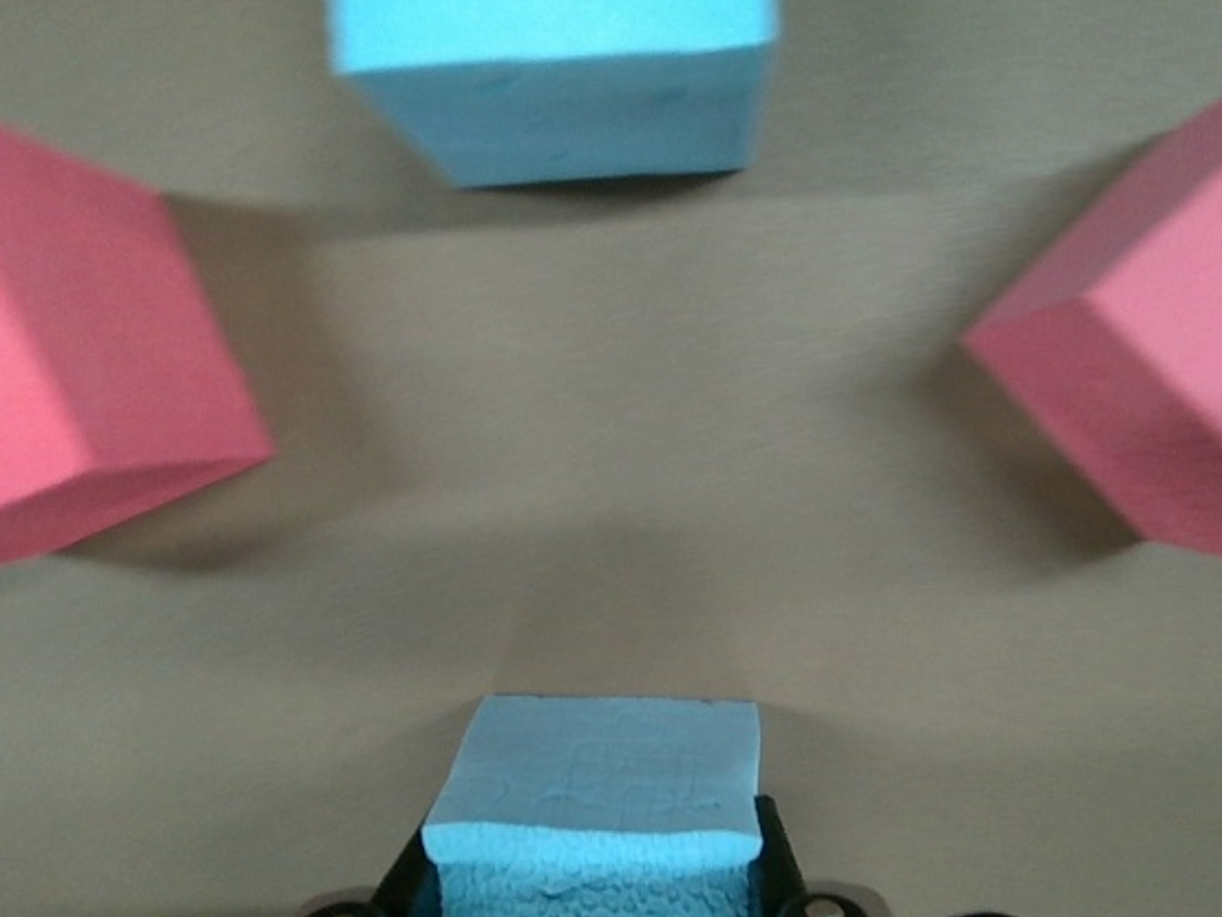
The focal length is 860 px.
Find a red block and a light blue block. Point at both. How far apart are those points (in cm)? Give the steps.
Red block: at (96, 390), depth ≈ 13.6 cm
Light blue block: at (518, 87), depth ≈ 12.7 cm
Difference in the image plane ≈ 8.2 cm
Depth difference = 13.6 − 12.7 = 0.9 cm
Total distance = √(difference in the image plane² + depth difference²) = √(8.2² + 0.9²) = 8.2 cm
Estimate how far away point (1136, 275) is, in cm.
11.9
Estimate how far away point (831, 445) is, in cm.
18.0
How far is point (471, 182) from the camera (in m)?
0.172
